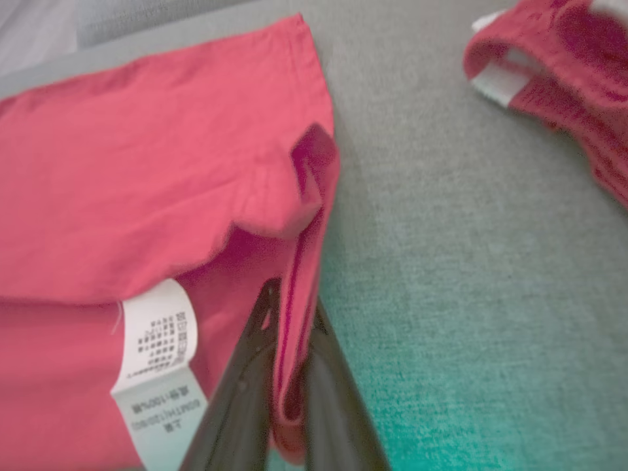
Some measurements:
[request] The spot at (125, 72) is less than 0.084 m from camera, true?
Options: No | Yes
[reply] No
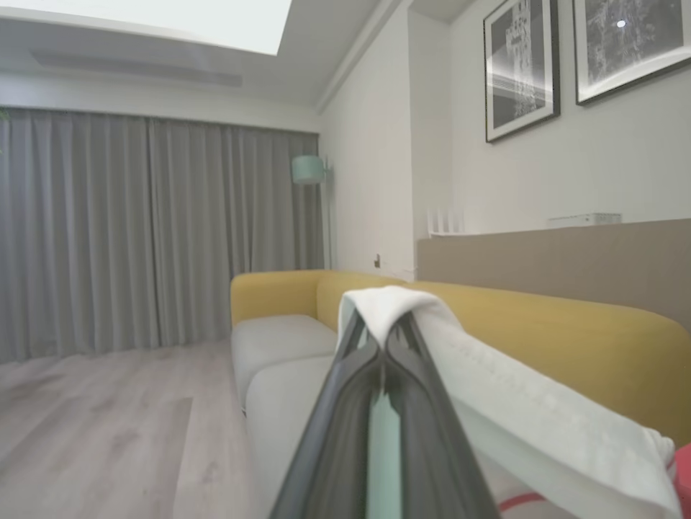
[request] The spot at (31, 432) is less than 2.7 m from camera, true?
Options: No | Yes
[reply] Yes
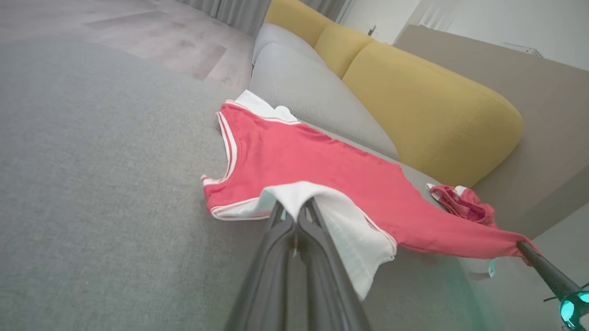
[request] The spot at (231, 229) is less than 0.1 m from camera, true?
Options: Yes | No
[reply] No
